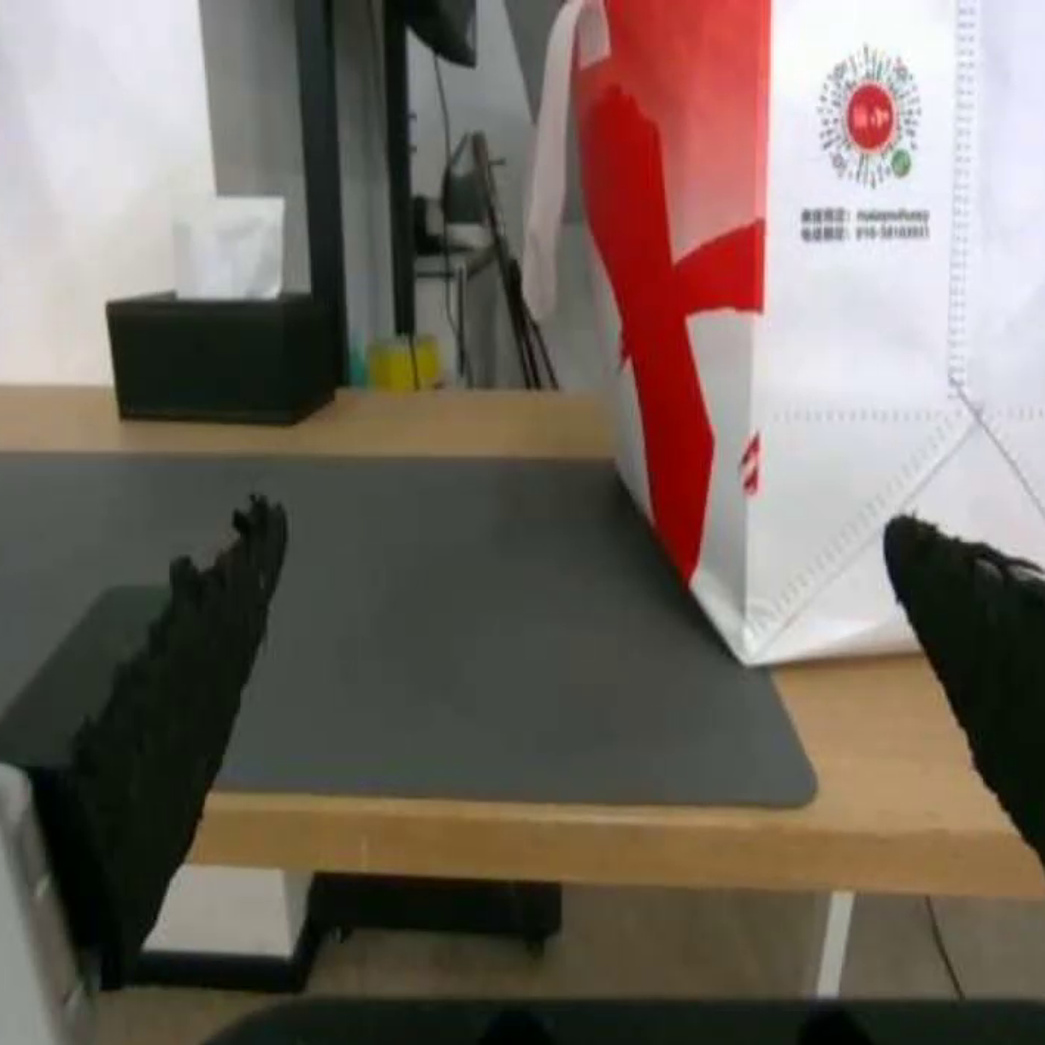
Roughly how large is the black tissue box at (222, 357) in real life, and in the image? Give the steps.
Real span ≈ 23.4 cm
Opposite edges: (112, 356), (340, 359)
Apparent span = √((340 − 112)² + (359 − 356)²) = 228 px
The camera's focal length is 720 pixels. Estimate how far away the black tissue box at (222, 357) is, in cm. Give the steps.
Distance from the camera = focal length × real span ÷ apparent span = 720 × 23.4 ÷ 228 = 73.9 cm
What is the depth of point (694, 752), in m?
0.303
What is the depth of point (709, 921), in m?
1.275
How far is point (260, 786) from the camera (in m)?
0.287
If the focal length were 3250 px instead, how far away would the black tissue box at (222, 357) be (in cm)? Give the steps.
Distance from the camera = focal length × real span ÷ apparent span = 3250 × 23.4 ÷ 228 = 333.6 cm
